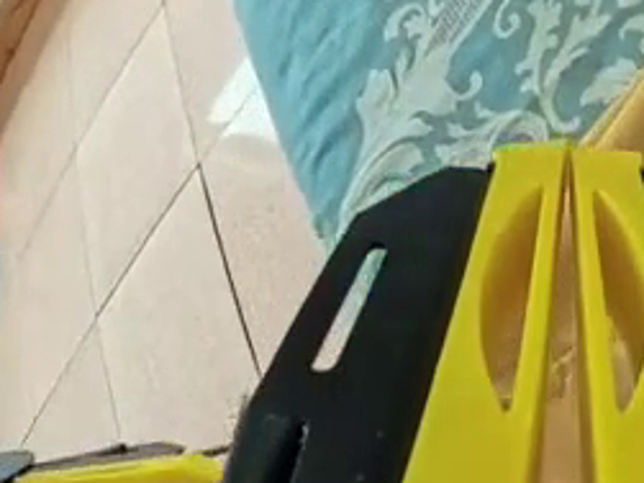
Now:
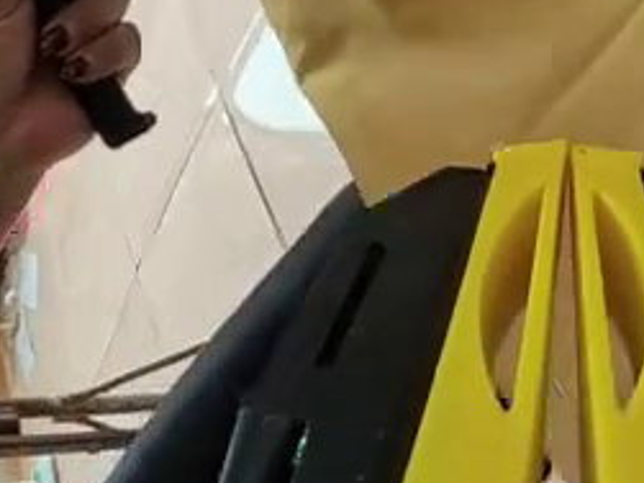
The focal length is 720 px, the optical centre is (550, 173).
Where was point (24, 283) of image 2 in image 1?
out of view
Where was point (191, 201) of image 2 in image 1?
[158, 262]
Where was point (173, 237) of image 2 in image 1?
[136, 296]
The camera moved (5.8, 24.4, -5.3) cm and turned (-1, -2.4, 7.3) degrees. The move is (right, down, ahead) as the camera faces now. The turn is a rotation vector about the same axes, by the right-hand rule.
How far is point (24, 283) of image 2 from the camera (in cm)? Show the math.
Match in image 1: out of view, so can't triangulate
Estimated depth: about 282.3 cm
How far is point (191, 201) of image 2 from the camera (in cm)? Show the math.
Match in image 1: (158, 262)
Lens distortion: too large to triangulate
Estimated depth: about 172.4 cm
